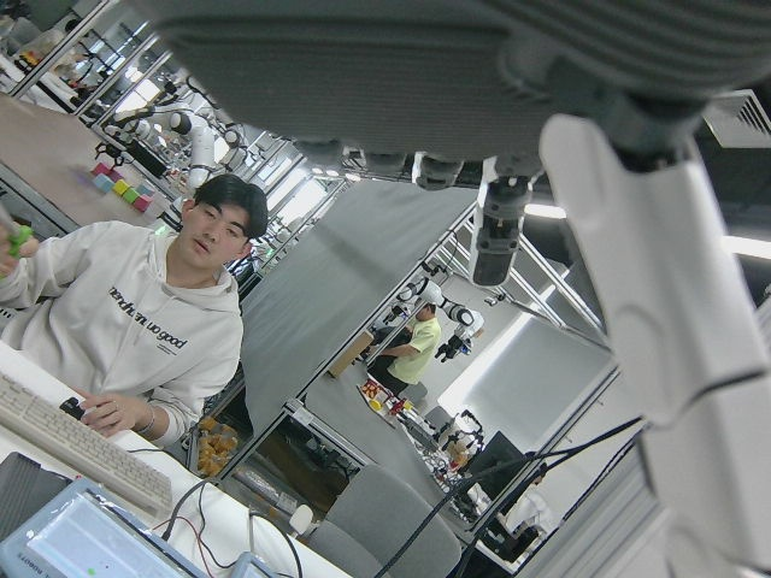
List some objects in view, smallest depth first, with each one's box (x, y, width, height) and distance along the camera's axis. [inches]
1. blue tablet device: [0, 478, 206, 100]; 26.6 in
2. white keyboard: [0, 374, 172, 144]; 36.0 in

